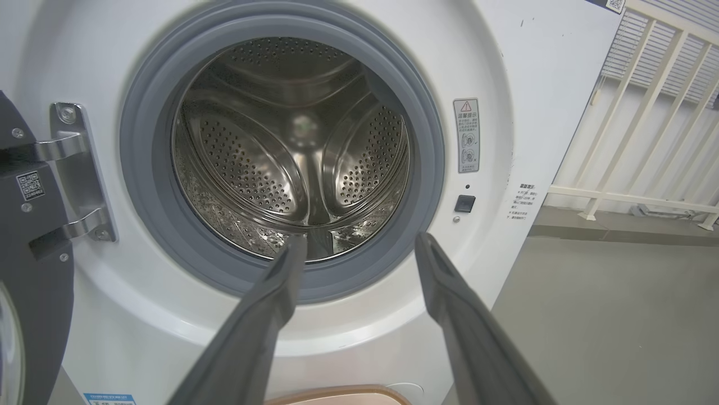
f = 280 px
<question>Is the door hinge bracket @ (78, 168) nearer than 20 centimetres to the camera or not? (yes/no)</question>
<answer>no</answer>
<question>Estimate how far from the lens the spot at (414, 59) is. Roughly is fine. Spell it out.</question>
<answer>twenty-seven centimetres</answer>
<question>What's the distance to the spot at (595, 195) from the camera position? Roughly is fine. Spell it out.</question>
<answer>one hundred fifty-two centimetres</answer>
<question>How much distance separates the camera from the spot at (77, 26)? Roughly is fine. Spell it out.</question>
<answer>twenty-one centimetres</answer>
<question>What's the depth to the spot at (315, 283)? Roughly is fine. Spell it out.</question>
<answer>thirty-nine centimetres</answer>
